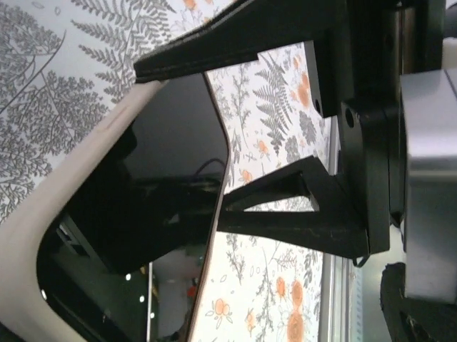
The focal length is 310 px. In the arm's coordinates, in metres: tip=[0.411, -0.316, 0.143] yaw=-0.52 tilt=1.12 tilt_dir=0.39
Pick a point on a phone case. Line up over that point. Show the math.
Phone case: pixel (17, 243)
Where the gripper would land: (234, 281)
Error right in the image ≈ -0.057 m
Error up in the image ≈ 0.008 m
Image right, in the arm's axes = (cos(yaw), sin(yaw)) = (cos(-0.52), sin(-0.52)) = (0.868, -0.497)
Image up, in the arm's axes = (-sin(yaw), cos(yaw)) = (0.497, 0.868)
Move = error right × image right + error up × image up = -0.057 × (0.868, -0.497) + 0.008 × (0.497, 0.868) = (-0.045, 0.035) m
New position = tip + move = (0.411, -0.316) + (-0.045, 0.035) = (0.366, -0.281) m
Distance to move = √((-0.045)² + 0.035²) = 0.057 m
Already lined up (within 0.02 m)? 0.057 ≥ 0.02, so no
